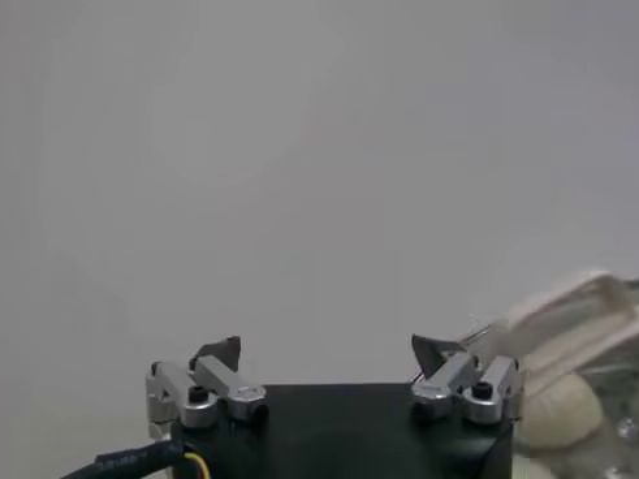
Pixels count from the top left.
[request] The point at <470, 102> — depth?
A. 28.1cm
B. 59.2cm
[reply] B.
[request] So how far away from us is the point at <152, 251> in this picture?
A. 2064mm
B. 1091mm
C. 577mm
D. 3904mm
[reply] C.
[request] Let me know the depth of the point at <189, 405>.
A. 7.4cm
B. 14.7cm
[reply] B.
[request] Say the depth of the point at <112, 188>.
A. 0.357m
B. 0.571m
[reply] B.
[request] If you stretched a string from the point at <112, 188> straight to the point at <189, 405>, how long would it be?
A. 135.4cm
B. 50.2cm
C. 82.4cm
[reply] B.
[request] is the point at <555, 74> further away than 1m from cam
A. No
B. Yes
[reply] A.
